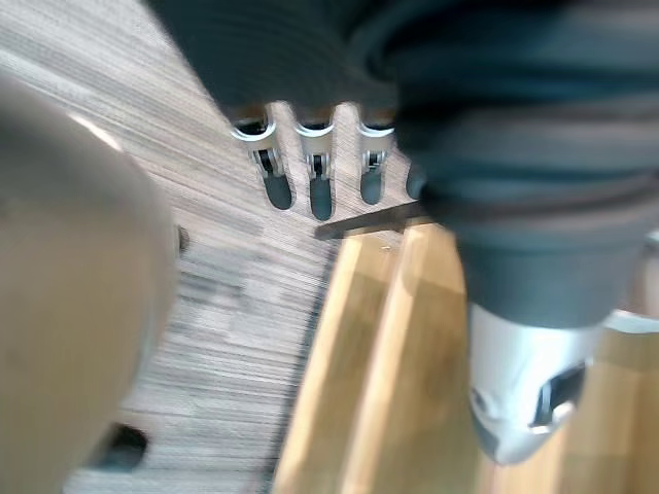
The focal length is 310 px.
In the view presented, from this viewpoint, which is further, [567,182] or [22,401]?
[22,401]

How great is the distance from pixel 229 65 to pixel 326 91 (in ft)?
0.071

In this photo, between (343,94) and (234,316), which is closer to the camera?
(343,94)

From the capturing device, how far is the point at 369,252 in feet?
1.762

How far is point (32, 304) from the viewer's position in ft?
0.385

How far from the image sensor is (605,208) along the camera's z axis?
47 mm

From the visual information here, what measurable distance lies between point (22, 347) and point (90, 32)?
564 millimetres

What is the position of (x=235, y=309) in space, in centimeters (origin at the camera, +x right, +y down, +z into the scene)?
(-18.3, 9.4, 54.4)

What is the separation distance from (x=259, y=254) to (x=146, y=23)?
1.337 ft

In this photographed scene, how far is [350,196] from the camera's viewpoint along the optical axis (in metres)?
0.660

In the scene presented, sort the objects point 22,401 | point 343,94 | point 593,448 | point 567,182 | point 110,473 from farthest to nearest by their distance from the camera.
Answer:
point 110,473, point 593,448, point 22,401, point 343,94, point 567,182

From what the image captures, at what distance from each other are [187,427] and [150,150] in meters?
0.449

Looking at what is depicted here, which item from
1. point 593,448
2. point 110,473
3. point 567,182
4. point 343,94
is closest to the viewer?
point 567,182

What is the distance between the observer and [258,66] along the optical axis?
67mm

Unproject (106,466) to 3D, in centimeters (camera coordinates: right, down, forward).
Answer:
(-33.4, 30.3, 44.0)

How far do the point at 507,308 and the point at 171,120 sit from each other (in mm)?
582

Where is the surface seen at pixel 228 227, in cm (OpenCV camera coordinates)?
(-19.4, -4.8, 54.0)

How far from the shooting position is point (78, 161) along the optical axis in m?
0.162

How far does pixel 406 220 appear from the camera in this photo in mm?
370

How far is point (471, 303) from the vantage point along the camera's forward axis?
0.072m

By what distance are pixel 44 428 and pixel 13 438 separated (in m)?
0.012

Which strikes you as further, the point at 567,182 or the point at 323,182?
the point at 323,182

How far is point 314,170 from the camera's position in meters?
0.150
